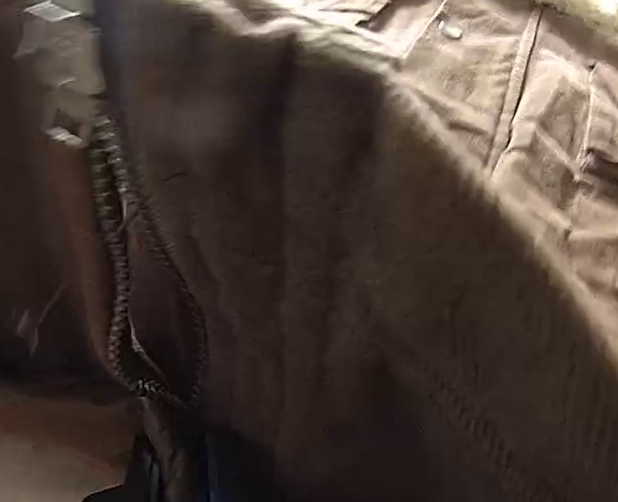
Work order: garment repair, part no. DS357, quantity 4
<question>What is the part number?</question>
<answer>DS357</answer>
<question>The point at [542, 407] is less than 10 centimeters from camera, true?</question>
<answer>Yes.</answer>
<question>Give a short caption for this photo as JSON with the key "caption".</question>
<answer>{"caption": "Close-up of brown fabric with a partly open zipper"}</answer>
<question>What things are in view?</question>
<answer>Brown fabric with seams and folds, a zipper, a shiny pale object at the upper left, and a dark object at the bottom edge.</answer>
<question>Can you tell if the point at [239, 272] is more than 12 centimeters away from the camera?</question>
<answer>No.</answer>
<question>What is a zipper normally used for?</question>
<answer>It is used to fasten and unfasten two edges of fabric.</answer>
